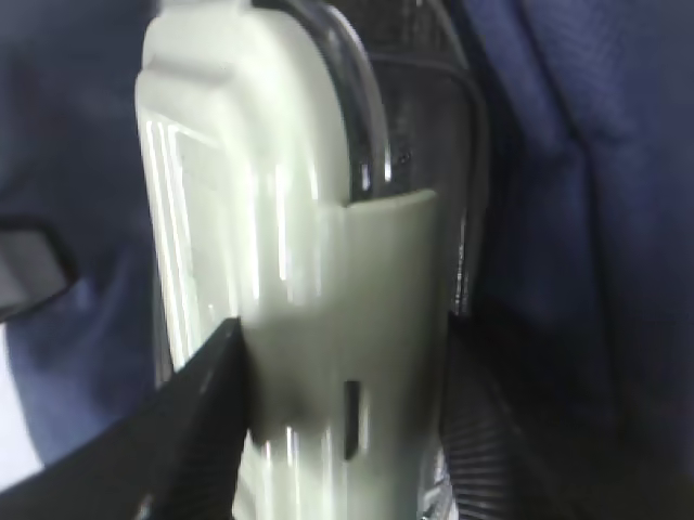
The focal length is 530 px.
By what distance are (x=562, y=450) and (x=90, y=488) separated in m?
0.06

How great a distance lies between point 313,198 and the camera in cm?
8.6

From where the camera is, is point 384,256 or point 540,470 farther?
point 384,256

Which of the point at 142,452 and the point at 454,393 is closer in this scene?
the point at 142,452

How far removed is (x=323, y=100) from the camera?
3.27 inches

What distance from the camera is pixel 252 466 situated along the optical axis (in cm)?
11.8

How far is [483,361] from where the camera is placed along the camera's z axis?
0.307 ft

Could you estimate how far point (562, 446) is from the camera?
70 millimetres

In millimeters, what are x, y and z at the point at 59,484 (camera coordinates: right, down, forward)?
(-34, 28, 62)

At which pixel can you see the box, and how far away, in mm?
(293,250), 90 mm

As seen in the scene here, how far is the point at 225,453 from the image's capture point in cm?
9.5

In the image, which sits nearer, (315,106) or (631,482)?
(631,482)

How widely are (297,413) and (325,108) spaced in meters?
0.06

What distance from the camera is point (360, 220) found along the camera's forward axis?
0.08 m

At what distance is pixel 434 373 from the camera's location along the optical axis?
10.2cm

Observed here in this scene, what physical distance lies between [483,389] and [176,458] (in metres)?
0.05

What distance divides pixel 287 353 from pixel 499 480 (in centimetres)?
4.1

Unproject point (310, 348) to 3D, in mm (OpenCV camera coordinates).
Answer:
(-7, 19, 94)
